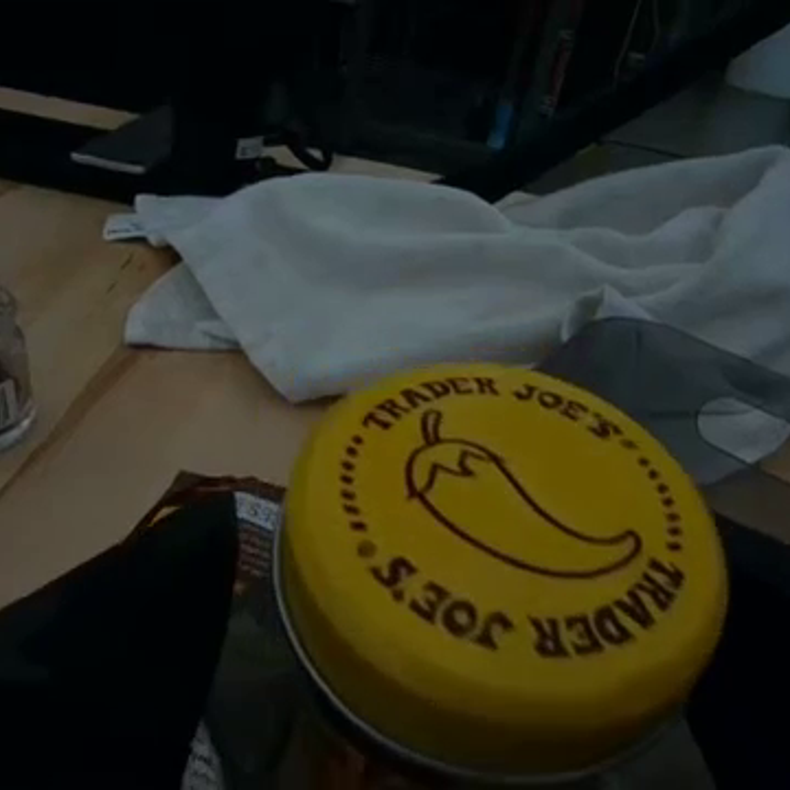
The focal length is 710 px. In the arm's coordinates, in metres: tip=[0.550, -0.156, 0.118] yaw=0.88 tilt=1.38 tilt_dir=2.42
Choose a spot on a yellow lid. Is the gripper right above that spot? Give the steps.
Yellow lid: at (501, 551)
Going straight down, the gripper lands at: (435, 525)
Gap right in the picture ≈ -0.001 m
Gap up in the picture ≈ -0.029 m
Picture right, in the arm's axes = (cos(yaw), sin(yaw)) = (cos(0.88), sin(0.88)) = (0.637, 0.771)
Picture up, in the arm's axes = (-sin(yaw), cos(yaw)) = (-0.771, 0.637)
Move = gap right × picture right + gap up × picture up = -0.001 × (0.637, 0.771) + (-0.029) × (-0.771, 0.637) = (0.022, -0.019) m
New position = tip + move = (0.550, -0.156) + (0.022, -0.019) = (0.572, -0.175) m
Length of the move = √(0.022² + (-0.019)²) = 0.029 m
Lined up (within 0.02 m)? 0.029 ≥ 0.02, so no
